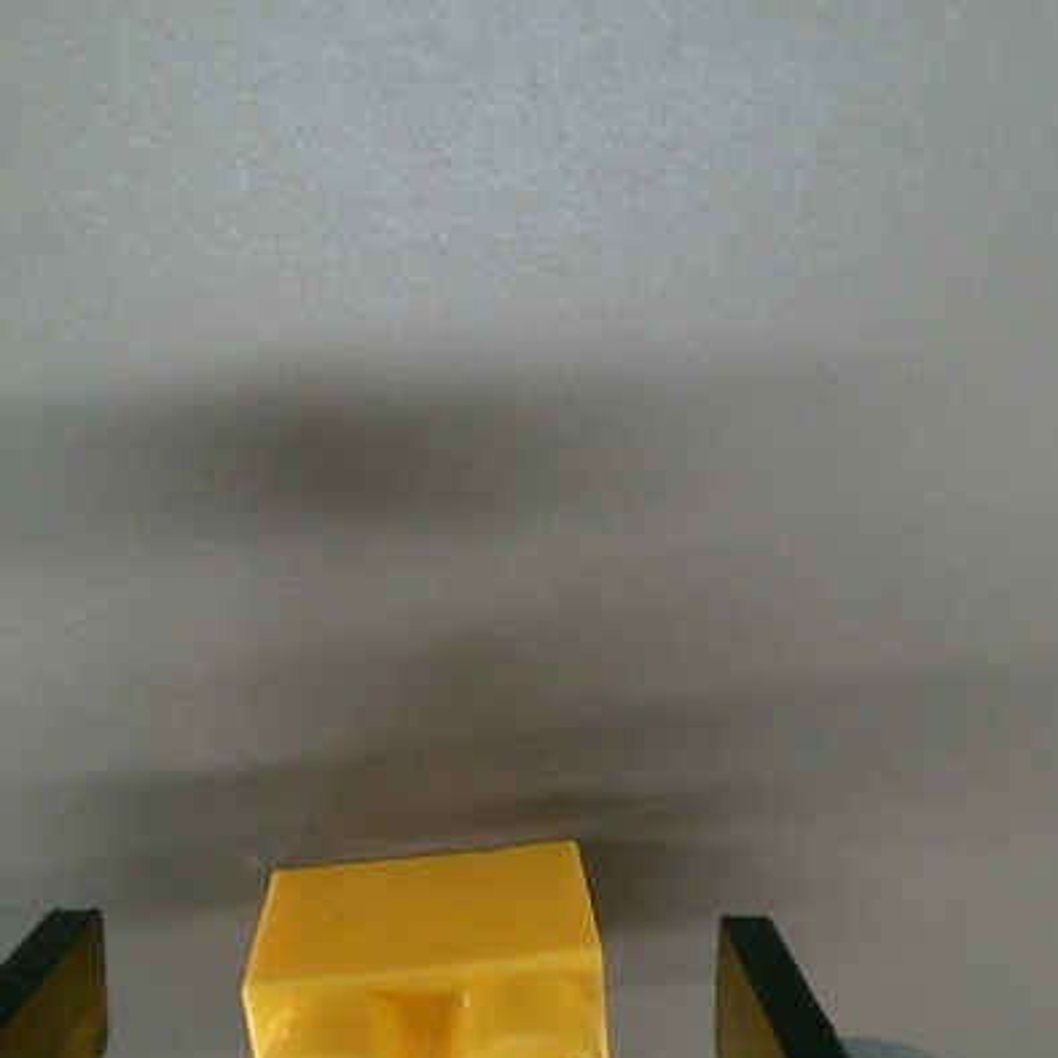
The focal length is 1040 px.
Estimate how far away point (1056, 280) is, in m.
0.191
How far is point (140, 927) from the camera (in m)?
0.210
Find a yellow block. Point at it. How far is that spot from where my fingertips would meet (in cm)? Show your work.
Where the fingertips would meet: pixel (415, 939), depth ≈ 16.4 cm
Yellow block: pixel (420, 935), depth ≈ 18.5 cm
Ahead = object depth − fingertip depth = 18.5 − 16.4 = 2.1 cm
Right of the fingertips ≈ 0.0 cm
Down from the fingertips ≈ 0.7 cm
Distance = √(ahead² + right² + down²) = √(2.1² + 0.0² + 0.7²) = 2.2 cm
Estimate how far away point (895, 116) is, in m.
0.182
